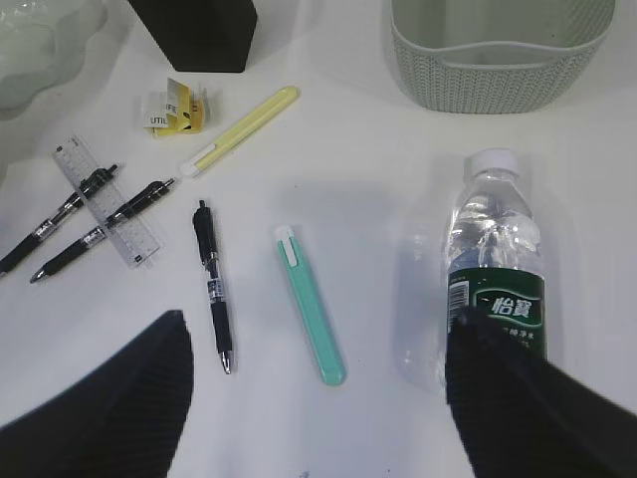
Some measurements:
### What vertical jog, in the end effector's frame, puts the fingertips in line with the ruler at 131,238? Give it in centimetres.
The gripper's vertical error to the ruler at 131,238, expressed in its own frame, is 11.7 cm down.

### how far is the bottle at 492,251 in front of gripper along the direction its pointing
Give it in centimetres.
Something like 17.4 cm.

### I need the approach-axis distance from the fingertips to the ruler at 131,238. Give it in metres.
That'd be 0.285 m.

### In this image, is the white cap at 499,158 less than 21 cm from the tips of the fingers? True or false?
False

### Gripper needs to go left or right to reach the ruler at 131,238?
Easy: left.

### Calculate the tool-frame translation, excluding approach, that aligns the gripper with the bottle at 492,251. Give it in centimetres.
The gripper should go 11.6 cm right and 7.4 cm down.

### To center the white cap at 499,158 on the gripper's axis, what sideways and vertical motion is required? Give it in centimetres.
You'd move 13.4 cm right and 3.1 cm down.

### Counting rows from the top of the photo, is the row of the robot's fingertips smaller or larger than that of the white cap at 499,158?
The row number is larger for the robot's fingertips.

